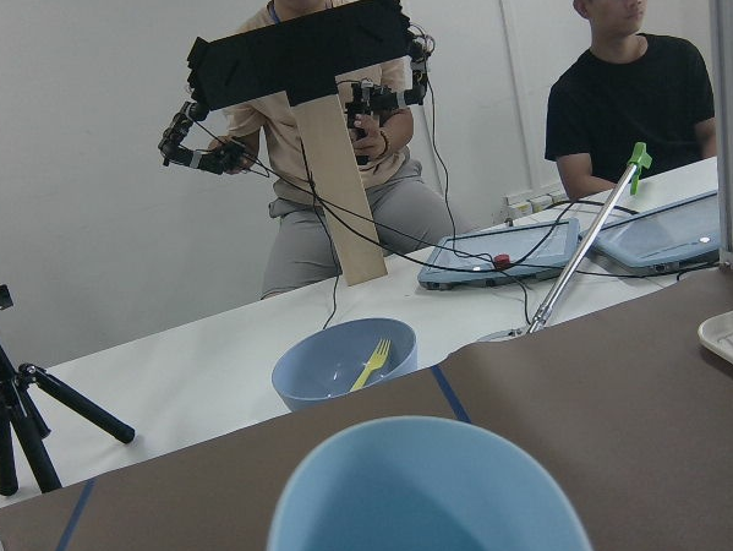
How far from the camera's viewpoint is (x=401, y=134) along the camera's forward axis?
156.9cm

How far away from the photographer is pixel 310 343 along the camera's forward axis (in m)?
0.811

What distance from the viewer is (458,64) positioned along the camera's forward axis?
237.6 cm

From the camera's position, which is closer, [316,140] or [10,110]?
[316,140]

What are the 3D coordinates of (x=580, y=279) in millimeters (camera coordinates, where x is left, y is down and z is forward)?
(-362, 7, 957)

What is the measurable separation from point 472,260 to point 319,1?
0.820m

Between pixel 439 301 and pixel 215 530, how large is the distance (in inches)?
24.44

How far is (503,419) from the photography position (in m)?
0.527

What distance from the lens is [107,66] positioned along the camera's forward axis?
213.4 cm

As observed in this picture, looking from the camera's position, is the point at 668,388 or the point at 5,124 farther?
the point at 5,124

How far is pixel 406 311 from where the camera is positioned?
3.385ft

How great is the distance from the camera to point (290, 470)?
0.544 metres

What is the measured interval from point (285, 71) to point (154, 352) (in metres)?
0.627

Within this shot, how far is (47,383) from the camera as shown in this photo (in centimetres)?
78.4

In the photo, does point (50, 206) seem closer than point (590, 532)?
No

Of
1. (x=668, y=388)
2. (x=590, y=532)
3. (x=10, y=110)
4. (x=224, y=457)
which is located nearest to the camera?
(x=590, y=532)

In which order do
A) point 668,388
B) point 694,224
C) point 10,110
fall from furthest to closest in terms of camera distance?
point 10,110
point 694,224
point 668,388

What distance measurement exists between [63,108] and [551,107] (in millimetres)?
1756

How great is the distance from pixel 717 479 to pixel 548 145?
1419 mm

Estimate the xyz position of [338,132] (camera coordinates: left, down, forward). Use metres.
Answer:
(0.056, -0.283, 1.131)

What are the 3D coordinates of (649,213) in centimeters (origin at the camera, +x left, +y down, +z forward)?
(-53.6, -11.7, 107.2)

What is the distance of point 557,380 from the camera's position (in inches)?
22.02

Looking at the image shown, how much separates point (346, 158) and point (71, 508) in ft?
2.569
